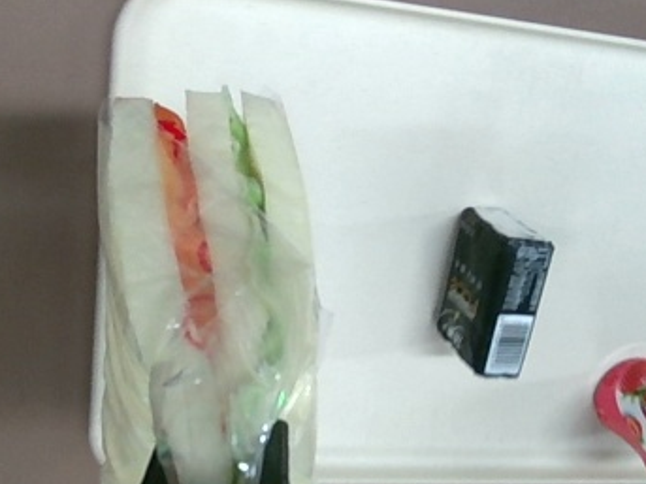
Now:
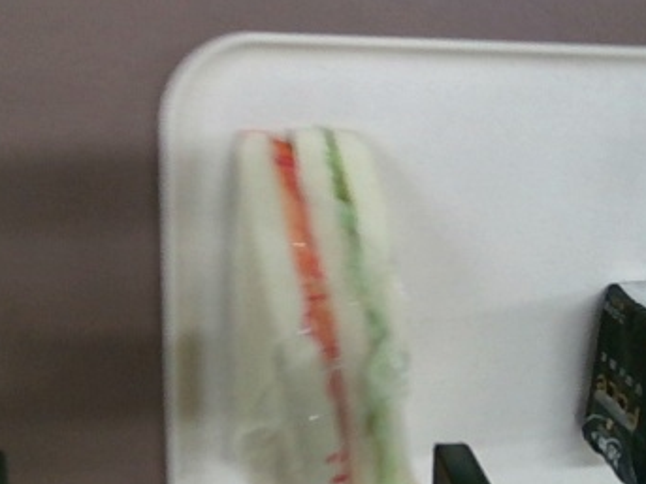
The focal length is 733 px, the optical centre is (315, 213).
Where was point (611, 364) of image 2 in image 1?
[461, 268]
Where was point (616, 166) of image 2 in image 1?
[479, 112]
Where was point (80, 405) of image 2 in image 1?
[21, 278]
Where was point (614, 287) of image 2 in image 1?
[470, 209]
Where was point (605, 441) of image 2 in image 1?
[452, 329]
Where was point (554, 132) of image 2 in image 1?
[433, 80]
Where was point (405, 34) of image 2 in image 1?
out of view
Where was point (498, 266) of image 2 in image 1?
[380, 185]
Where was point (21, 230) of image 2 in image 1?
out of view
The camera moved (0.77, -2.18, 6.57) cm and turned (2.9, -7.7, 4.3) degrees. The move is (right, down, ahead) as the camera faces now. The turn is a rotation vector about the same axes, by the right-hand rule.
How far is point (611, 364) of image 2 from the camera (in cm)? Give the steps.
Same point in image 1: (461, 268)
Lens distortion: small
With the camera's turn undone = (461, 268) rotated by (-2.9, 7.7, -4.3) degrees = (573, 293)
Disparity in y = 293 - 364 = -71 px
Pixels from centre = 293 - 213 = 80 px
Depth = (focal length × move down - pixels from centre × move ahead) / disparity = (733 × (-2.18) - 80 × 6.57) / (-71) = (-1597.94 - 525.6) / (-71) = -2123.54 / (-71) = 29.9 cm
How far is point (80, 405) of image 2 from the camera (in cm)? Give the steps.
Same point in image 1: (21, 278)
Lens distortion: small
With the camera's turn undone = (21, 278) rotated by (-2.9, 7.7, -4.3) degrees = (135, 330)
Disparity in y = 330 - 405 = -75 px
Pixels from centre = 330 - 213 = 117 px
Depth = (focal length × move down - pixels from centre × move ahead) / disparity = (733 × (-2.18) - 117 × 6.57) / (-75) = (-1597.94 - 768.69) / (-75) = -2366.63 / (-75) = 31.6 cm
